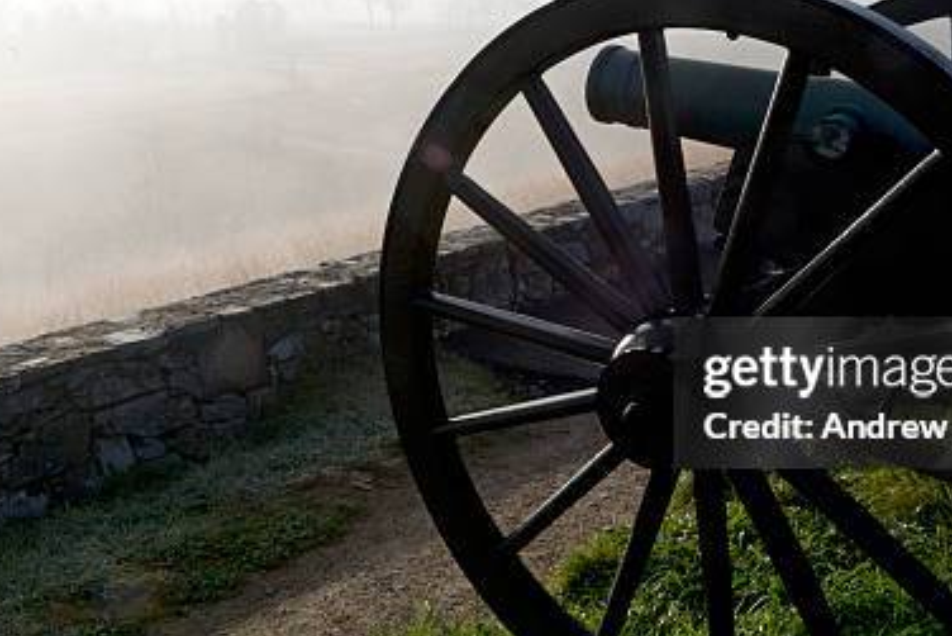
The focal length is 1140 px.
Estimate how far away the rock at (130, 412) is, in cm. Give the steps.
Edge pixels: (99, 422), (170, 403)
Physical span ≈ 30.4 cm
Span in pixels = sqrt((170 - 99)^2 + (422 - 403)^2) = 73 px
Depth = focal length * physical span / span in pixels = 1140 * 30.4 / 73 = 474.7 cm
